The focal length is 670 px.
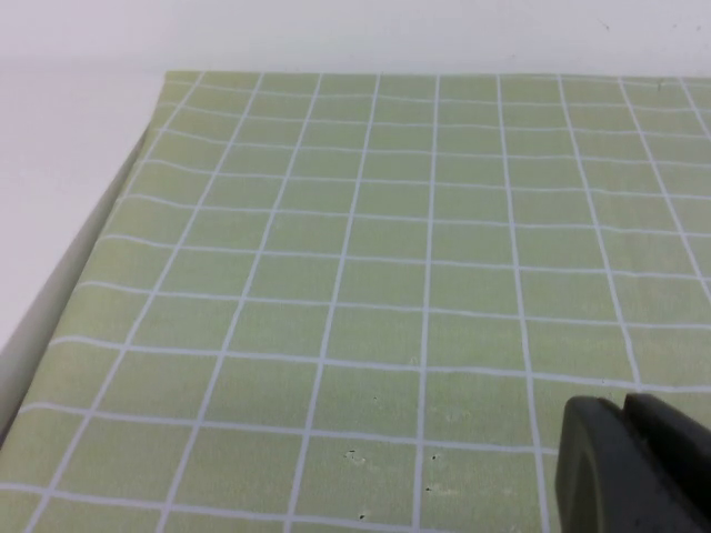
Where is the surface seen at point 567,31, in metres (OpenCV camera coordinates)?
(0.164, -0.191, 0.518)

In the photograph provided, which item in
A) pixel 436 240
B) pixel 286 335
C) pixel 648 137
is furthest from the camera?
pixel 648 137

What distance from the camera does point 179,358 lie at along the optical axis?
297mm

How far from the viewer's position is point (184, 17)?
0.523 m

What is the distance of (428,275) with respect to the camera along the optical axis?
33.7 centimetres

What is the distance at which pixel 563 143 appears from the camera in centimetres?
44.7

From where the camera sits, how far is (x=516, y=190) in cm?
40.0

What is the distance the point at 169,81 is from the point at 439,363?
33.9cm

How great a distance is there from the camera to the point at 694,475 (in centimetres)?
8.7

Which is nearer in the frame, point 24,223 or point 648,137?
point 24,223

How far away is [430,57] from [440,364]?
0.322m

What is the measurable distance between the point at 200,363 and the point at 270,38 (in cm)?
32.7

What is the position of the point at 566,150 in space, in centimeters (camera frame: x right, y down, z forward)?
(13.9, -8.5, 43.9)

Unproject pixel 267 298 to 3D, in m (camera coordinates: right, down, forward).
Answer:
(-0.040, 0.008, 0.323)

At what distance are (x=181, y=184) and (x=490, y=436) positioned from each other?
23.9 centimetres

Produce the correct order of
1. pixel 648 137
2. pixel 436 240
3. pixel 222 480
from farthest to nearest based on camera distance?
pixel 648 137
pixel 436 240
pixel 222 480

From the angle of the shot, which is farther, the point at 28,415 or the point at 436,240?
the point at 436,240

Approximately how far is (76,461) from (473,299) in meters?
0.187

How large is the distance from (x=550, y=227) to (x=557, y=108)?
0.151m

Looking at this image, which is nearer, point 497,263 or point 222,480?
point 222,480

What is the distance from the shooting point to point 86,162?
0.429 metres

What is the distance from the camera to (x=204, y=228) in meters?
0.369

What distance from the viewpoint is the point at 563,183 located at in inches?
16.07
